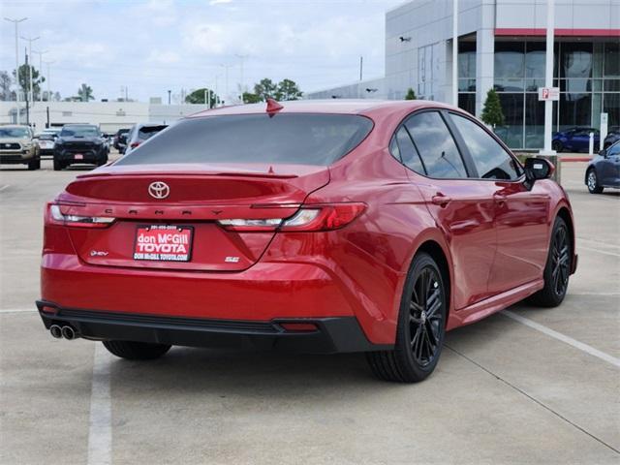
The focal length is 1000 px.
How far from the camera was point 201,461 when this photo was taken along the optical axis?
4344 millimetres

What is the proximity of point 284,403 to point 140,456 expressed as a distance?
1.07 m

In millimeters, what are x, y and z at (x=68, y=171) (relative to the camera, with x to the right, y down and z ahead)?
(-8371, -2097, 34562)

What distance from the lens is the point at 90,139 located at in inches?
1394

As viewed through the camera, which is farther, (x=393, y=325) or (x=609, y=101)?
(x=609, y=101)

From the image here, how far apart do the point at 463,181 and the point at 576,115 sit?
54.0 metres

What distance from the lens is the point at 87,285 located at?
524cm

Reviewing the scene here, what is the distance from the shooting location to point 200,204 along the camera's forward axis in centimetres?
500

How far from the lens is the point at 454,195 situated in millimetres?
6117

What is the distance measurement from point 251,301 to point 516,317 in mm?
3499

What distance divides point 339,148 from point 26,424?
7.15 ft

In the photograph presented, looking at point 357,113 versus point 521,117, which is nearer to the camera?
point 357,113

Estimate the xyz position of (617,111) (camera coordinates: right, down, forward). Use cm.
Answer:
(1793, -703, 5819)

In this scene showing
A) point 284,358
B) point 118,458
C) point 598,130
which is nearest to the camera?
point 118,458

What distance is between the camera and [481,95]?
56031 mm

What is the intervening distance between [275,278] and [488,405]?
135cm

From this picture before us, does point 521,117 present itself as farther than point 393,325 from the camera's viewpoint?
Yes

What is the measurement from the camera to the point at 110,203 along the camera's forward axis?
524 centimetres

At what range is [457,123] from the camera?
6773mm

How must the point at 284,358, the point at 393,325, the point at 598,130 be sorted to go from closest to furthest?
1. the point at 393,325
2. the point at 284,358
3. the point at 598,130

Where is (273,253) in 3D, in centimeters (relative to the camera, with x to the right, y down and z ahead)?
(-18, 10, 488)

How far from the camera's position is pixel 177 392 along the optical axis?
554 centimetres

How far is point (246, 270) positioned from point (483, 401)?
58.3 inches
